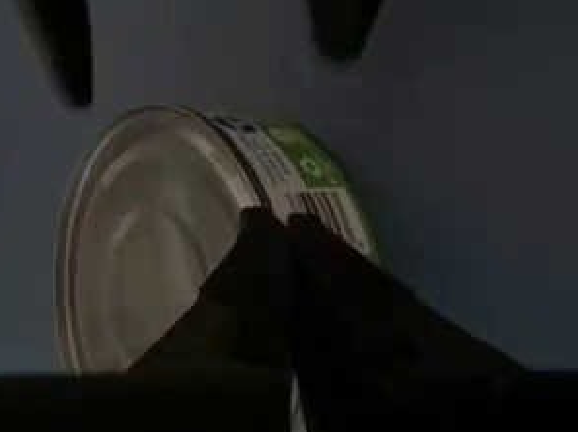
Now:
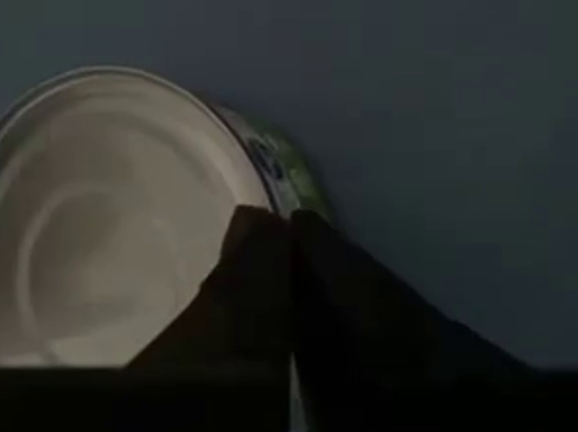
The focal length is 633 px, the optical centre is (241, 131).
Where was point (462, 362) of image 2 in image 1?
on the gripper
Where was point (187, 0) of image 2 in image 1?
[25, 162]
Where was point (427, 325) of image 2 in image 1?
on the gripper
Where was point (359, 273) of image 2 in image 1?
on the gripper
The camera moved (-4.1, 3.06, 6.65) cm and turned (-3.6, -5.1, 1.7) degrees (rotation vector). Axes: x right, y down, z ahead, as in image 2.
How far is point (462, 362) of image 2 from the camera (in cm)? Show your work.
Same point in image 1: it moves with the camera, so can't triangulate
Depth: about 5.9 cm
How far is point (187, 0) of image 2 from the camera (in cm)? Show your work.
Same point in image 1: (25, 162)
Lens distortion: small
Without the rotation = (25, 162) rotated by (3.6, 5.1, -1.7) degrees = (87, 127)
Disparity in y = 127 - 0 = 127 px
Pixels from centre = 127 - 131 = -4 px
Depth = (focal length * move down - pixels from centre * move ahead) / disparity = (633 * 3.06 - (-4) * 6.65) / 127 = (1936.98 - (-26.6)) / 127 = 1963.58 / 127 = 15.5 cm
